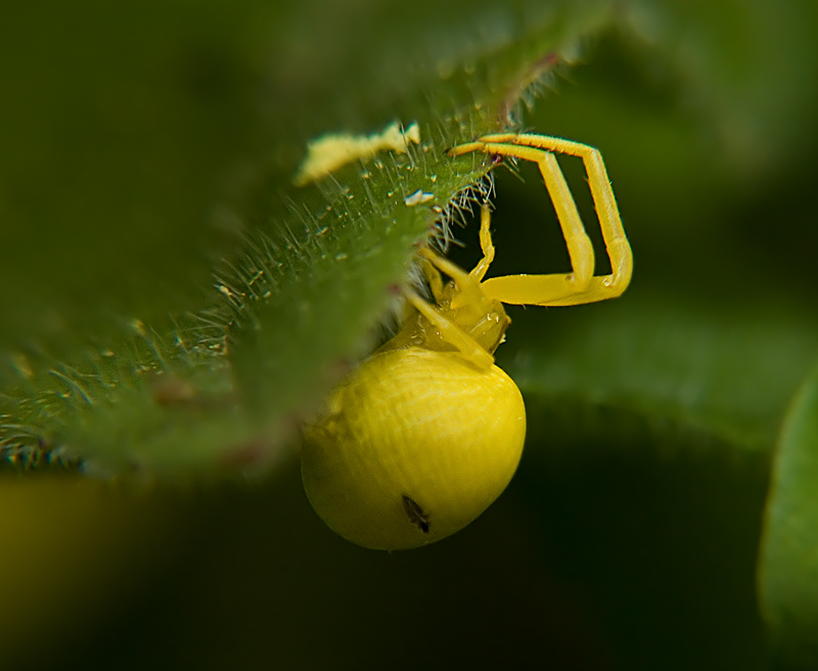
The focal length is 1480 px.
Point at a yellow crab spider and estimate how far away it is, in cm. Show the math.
Pixel: (449, 379)
Edges: (348, 539), (596, 152)
Size in pixels = √((596 − 348)² + (539 − 152)²) = 460 px
True size ≈ 1.1 cm
Distance from the camera = focal length × true size / size in pixels = 1480 × 1.1 / 460 = 3.5 cm
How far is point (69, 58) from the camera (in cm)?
5.1
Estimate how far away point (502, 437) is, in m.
0.036
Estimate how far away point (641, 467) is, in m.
0.045
